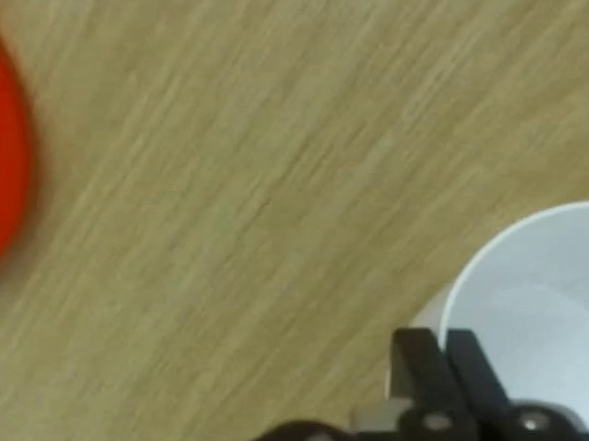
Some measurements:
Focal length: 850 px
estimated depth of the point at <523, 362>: 213 mm
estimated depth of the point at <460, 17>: 226 mm
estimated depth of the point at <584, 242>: 191 mm
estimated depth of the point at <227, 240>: 271 mm
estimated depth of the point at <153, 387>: 307 mm
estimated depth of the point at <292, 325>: 283 mm
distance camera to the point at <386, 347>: 281 mm
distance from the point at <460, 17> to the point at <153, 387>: 169 mm
